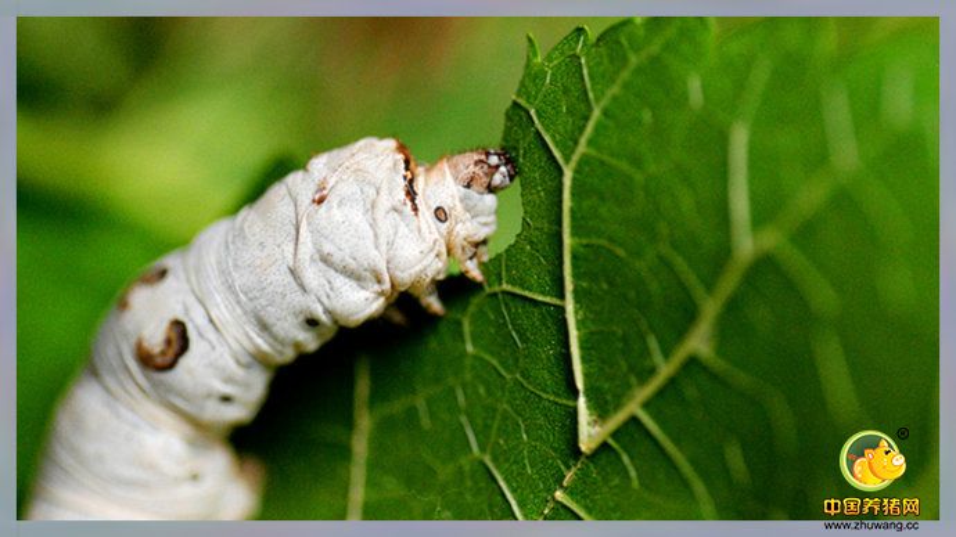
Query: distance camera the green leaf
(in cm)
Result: 10.6
